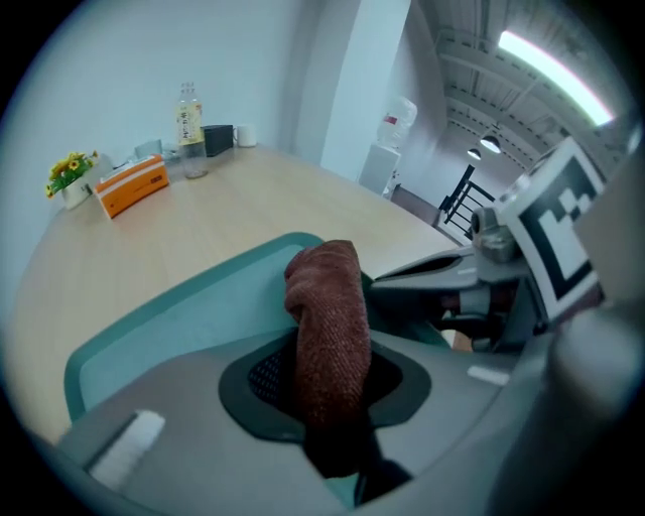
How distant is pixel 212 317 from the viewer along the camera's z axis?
0.113 m

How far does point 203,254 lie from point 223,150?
22.52 inches

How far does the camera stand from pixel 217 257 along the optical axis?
0.508ft

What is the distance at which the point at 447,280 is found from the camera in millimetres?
86

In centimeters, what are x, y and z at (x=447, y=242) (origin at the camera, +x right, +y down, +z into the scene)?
(30.0, -3.0, 30.1)

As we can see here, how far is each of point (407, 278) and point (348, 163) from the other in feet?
3.896

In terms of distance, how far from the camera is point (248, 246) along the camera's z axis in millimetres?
177

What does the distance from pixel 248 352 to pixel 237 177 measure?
371 mm

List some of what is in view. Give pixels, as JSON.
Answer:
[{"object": "brown cloth", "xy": [325, 301]}]

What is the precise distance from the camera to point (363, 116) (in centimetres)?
80.7

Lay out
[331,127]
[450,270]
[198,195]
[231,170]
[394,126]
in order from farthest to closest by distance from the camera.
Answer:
[394,126] > [331,127] > [231,170] > [198,195] > [450,270]

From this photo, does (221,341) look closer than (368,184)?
Yes

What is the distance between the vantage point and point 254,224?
207 mm

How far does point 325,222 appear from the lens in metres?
0.244

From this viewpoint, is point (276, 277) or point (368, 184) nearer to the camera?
point (276, 277)

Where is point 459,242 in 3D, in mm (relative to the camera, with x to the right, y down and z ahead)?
(2575, -237, 2283)

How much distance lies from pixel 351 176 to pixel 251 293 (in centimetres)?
132.6

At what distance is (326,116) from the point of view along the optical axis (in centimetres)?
66.0
